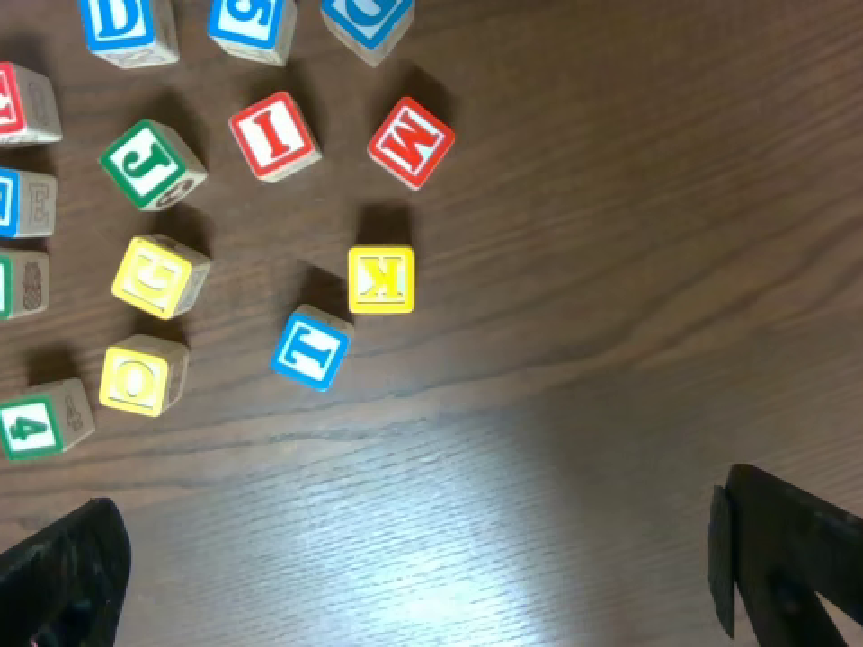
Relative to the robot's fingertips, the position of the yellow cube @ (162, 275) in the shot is higher.
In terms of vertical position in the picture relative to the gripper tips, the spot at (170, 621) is further down.
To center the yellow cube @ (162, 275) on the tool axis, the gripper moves 11.4cm left and 2.2cm down.
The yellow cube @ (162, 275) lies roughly 21.6cm from the fingertips.
